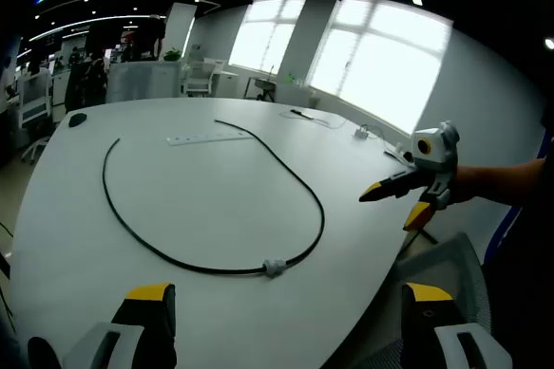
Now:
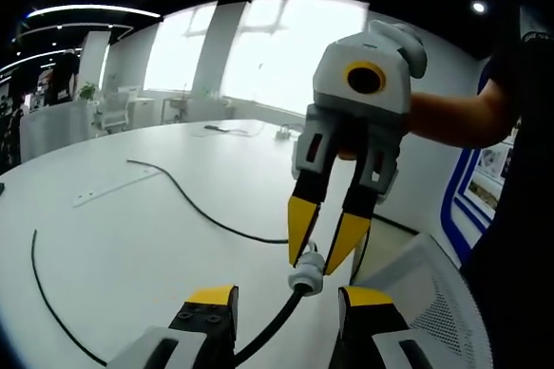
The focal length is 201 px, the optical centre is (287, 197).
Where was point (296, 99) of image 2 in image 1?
[377, 102]
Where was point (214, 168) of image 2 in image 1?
[301, 146]
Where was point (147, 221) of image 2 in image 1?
[243, 170]
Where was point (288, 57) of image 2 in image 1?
[375, 61]
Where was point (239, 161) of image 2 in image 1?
[323, 146]
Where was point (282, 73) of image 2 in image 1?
[368, 75]
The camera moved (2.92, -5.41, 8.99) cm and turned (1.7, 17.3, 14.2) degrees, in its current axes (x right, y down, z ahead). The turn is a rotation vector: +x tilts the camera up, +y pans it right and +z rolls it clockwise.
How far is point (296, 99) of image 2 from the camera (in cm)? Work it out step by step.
Match in image 1: (377, 102)
Lens distortion: too large to triangulate
Depth by eye: about 240.3 cm
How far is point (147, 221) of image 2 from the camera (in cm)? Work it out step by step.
Match in image 1: (243, 170)
Lens distortion: too large to triangulate
Depth by eye: about 33.2 cm
